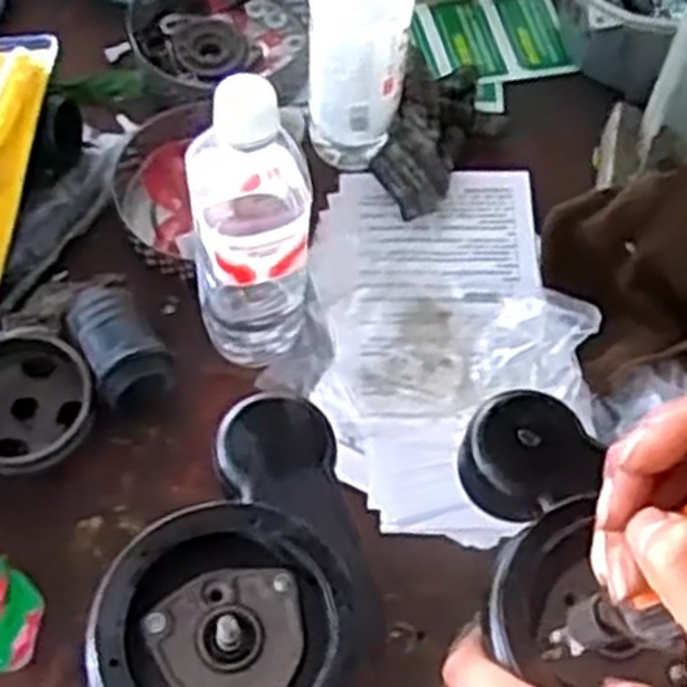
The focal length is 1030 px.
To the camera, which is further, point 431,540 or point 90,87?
point 90,87

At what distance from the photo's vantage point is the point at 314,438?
46.8 cm

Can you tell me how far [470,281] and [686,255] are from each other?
144mm

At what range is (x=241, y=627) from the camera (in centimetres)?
43.9

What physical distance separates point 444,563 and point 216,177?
270 millimetres

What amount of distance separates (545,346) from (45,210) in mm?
350

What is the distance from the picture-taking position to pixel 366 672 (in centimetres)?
42.3

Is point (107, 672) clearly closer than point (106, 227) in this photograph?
Yes

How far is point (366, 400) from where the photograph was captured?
0.663 metres

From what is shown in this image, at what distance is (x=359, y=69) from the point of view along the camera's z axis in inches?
26.68

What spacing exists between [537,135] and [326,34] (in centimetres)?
19.5

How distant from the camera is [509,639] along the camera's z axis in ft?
1.368

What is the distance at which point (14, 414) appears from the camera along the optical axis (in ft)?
2.157

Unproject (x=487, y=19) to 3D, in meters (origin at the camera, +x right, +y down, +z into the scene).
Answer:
(0.117, -0.261, 0.848)

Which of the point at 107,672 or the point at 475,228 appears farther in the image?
the point at 475,228

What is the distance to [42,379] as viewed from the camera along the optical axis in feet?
2.193

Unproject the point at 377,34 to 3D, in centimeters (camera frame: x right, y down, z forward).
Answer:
(2.2, -19.6, 66.6)

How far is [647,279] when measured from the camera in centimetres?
69.6

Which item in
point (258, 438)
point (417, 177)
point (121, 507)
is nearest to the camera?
point (258, 438)

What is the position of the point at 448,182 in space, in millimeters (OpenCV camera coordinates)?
(75, -115, 743)

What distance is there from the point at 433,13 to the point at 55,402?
0.431 metres

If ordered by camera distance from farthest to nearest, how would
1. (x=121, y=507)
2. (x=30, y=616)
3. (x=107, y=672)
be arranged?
(x=121, y=507)
(x=30, y=616)
(x=107, y=672)

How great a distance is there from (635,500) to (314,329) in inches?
16.16
